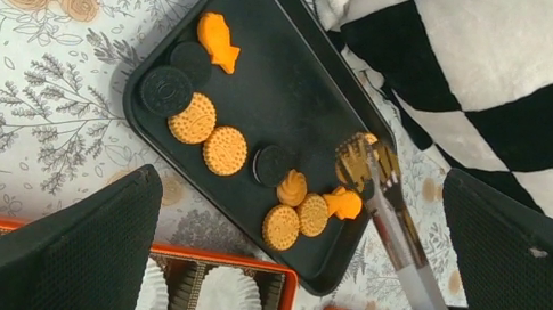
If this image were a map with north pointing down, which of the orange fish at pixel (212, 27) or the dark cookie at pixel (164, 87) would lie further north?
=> the dark cookie
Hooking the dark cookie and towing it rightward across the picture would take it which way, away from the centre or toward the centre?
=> toward the centre
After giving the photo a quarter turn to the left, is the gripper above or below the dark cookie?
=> above
